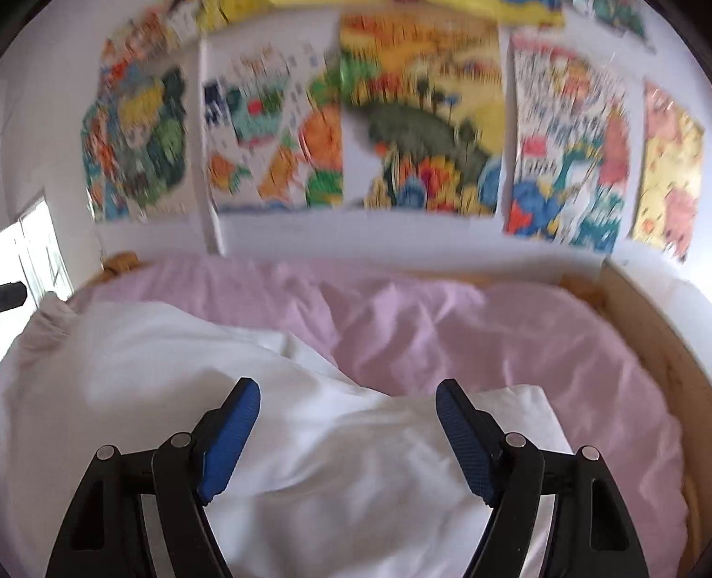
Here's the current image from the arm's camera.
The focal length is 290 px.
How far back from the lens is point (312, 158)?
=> 17 inches
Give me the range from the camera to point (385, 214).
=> 18 inches
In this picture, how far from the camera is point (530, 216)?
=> 16 inches
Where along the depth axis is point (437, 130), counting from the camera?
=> 15 inches
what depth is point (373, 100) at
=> 14 inches
